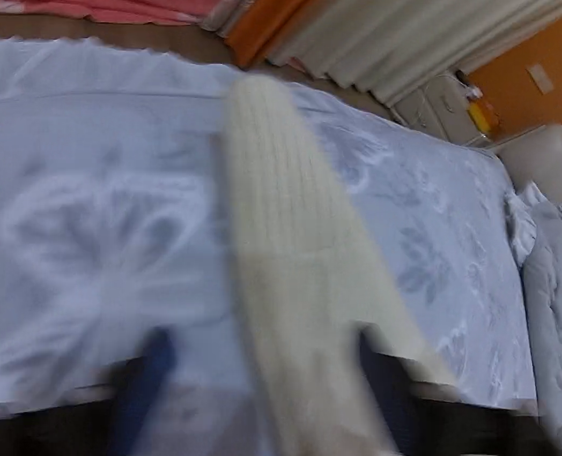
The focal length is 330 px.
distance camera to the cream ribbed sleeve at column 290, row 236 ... 136 mm
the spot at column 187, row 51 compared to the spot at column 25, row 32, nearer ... The spot at column 25, row 32
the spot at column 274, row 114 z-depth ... 138 mm
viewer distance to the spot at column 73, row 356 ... 82 mm
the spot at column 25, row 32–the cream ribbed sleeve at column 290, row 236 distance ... 820 mm
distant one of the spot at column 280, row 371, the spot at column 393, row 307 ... The spot at column 393, row 307
